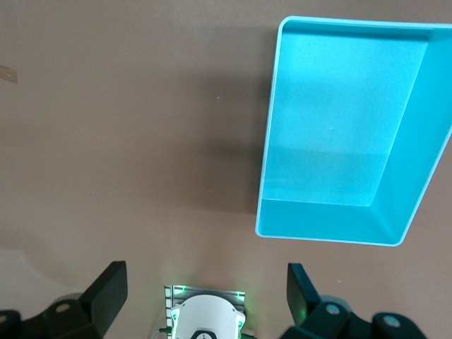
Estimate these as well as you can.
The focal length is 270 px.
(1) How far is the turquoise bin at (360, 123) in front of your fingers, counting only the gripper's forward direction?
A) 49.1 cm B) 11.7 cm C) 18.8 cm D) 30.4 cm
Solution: D
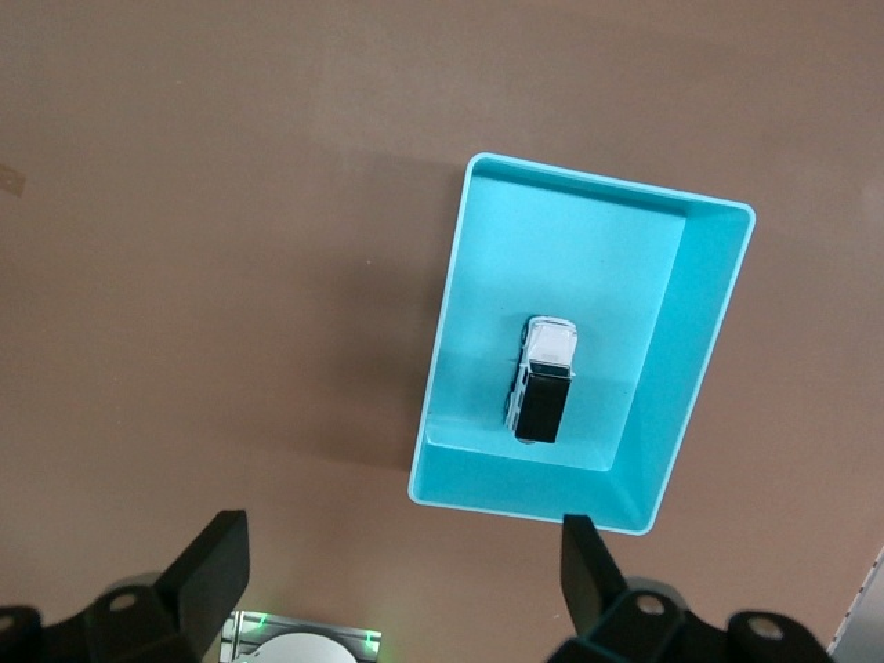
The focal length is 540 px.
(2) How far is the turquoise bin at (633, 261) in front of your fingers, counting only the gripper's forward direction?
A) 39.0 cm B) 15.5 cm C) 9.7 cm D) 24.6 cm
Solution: A
